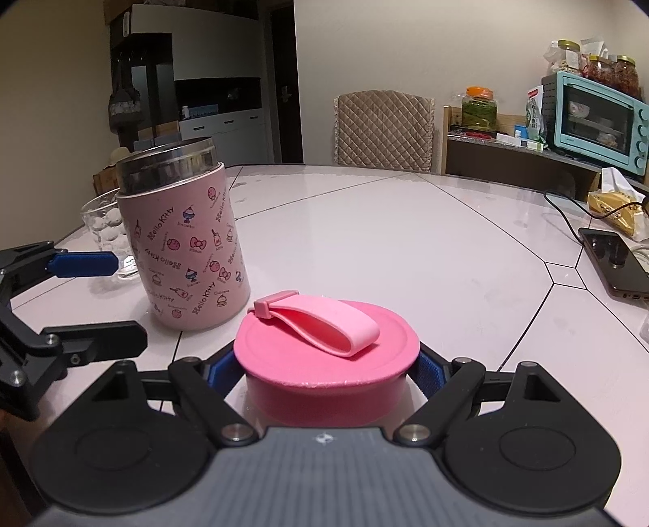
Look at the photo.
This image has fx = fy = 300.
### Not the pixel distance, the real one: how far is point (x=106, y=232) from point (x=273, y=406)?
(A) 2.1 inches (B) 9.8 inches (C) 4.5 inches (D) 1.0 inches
B

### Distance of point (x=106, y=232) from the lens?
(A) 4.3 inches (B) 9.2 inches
B

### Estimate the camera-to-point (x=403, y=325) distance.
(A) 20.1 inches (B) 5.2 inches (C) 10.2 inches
B

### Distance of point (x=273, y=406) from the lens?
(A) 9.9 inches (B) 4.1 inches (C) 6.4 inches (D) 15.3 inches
B

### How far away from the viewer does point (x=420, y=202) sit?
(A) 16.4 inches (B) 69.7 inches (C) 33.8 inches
A

